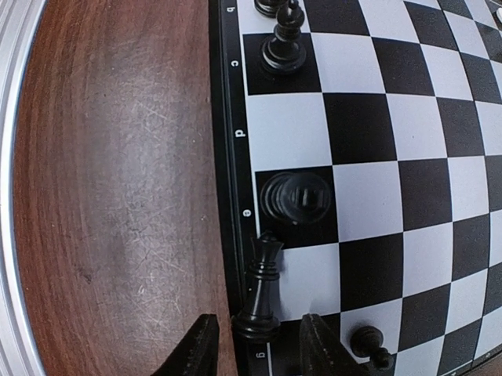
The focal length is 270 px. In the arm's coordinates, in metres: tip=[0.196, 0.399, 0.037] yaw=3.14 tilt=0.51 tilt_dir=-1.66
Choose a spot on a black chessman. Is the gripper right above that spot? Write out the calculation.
Black chessman: pixel (255, 324)
Where the gripper would land: (259, 328)
Offset right in the picture ≈ -0.002 m
Offset up in the picture ≈ 0.004 m
Picture right, in the arm's axes = (cos(yaw), sin(yaw)) = (cos(3.14), sin(3.14)) = (-1.000, 0.002)
Picture up, in the arm's axes = (-sin(yaw), cos(yaw)) = (-0.002, -1.000)
Move = offset right · picture right + offset up · picture up = -0.002 · (-1.000, 0.002) + 0.004 · (-0.002, -1.000) = (0.002, -0.004) m
Goal = tip + move = (0.196, 0.399) + (0.002, -0.004) = (0.198, 0.395) m
Length of the move = √(0.002² + (-0.004)²) = 0.004 m
Lined up (within 0.02 m)? 0.004 < 0.02, so yes
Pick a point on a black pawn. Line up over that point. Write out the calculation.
Black pawn: pixel (366, 341)
Where the gripper would land: (259, 328)
Offset right in the picture ≈ 0.047 m
Offset up in the picture ≈ -0.014 m
Picture right, in the arm's axes = (cos(yaw), sin(yaw)) = (cos(3.14), sin(3.14)) = (-1.000, 0.002)
Picture up, in the arm's axes = (-sin(yaw), cos(yaw)) = (-0.002, -1.000)
Move = offset right · picture right + offset up · picture up = 0.047 · (-1.000, 0.002) + (-0.014) · (-0.002, -1.000) = (-0.047, 0.014) m
Goal = tip + move = (0.196, 0.399) + (-0.047, 0.014) = (0.149, 0.413) m
Length of the move = √((-0.047)² + 0.014²) = 0.049 m
Lined up before the move (within 0.02 m)? 0.049 ≥ 0.02, so no
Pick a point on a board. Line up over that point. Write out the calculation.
Board: pixel (389, 113)
Where the gripper would land: (259, 328)
Offset right in the picture ≈ 0.061 m
Offset up in the picture ≈ 0.087 m
Picture right, in the arm's axes = (cos(yaw), sin(yaw)) = (cos(3.14), sin(3.14)) = (-1.000, 0.002)
Picture up, in the arm's axes = (-sin(yaw), cos(yaw)) = (-0.002, -1.000)
Move = offset right · picture right + offset up · picture up = 0.061 · (-1.000, 0.002) + 0.087 · (-0.002, -1.000) = (-0.061, -0.087) m
Goal = tip + move = (0.196, 0.399) + (-0.061, -0.087) = (0.135, 0.312) m
Length of the move = √((-0.061)² + (-0.087)²) = 0.106 m
Lined up before the move (within 0.02 m)? 0.106 ≥ 0.02, so no
